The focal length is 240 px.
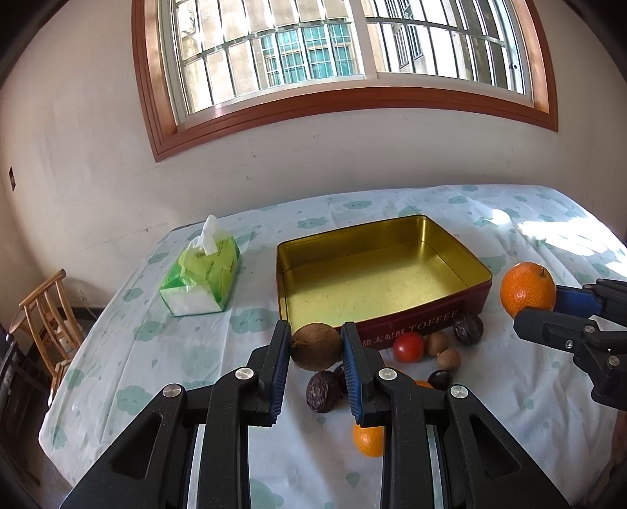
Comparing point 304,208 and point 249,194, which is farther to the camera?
point 249,194

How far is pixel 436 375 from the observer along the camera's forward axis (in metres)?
0.172

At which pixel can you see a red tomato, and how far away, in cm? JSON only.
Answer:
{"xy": [408, 347], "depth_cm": 20.2}

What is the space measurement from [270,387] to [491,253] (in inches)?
15.33

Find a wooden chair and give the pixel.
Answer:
[43,313]

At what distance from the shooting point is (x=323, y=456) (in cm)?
15.0

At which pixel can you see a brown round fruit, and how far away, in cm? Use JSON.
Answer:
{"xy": [316, 347], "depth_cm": 10.4}

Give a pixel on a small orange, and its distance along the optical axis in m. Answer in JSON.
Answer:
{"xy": [368, 441], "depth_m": 0.136}

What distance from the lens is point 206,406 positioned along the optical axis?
65 millimetres

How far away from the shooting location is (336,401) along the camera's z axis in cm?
18.0

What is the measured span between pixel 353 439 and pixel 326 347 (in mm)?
123

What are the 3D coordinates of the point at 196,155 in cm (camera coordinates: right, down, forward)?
(-38.8, -36.2, 66.4)

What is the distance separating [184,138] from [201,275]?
1.954 ft

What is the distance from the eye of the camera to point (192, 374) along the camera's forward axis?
23.1 cm

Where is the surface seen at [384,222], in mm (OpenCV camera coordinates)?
(105, -64, 350)

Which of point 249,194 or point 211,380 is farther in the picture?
point 249,194

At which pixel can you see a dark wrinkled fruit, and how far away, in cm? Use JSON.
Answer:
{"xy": [468, 328], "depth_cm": 19.7}

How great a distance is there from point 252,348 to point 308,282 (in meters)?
0.124

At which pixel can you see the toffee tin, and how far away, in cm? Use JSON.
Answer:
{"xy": [423, 329], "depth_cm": 22.5}

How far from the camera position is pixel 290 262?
0.361 meters

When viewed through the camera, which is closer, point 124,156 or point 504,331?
point 504,331

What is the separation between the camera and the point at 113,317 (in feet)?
1.097

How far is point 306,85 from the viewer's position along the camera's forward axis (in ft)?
1.994
